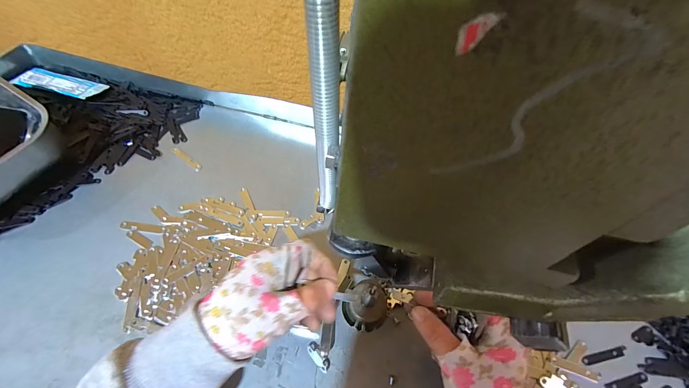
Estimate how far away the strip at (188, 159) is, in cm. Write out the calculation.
Edge pixels: (172, 148), (200, 169)
True size ≈ 4.8 cm
Size in the image = sqrt((200 - 172)^2 + (169 - 148)^2) = 35 px
Focal length ≈ 310 px
Depth = focal length * true size / size in the image = 310 * 4.8 / 35 = 42.5 cm
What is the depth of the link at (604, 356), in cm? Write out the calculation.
Edge pixels: (582, 362), (625, 350)
True size ≈ 4.8 cm
Size in the image = sqrt((625 - 582)^2 + (362 - 350)^2) = 45 px
Depth = focal length * true size / size in the image = 310 * 4.8 / 45 = 33.1 cm
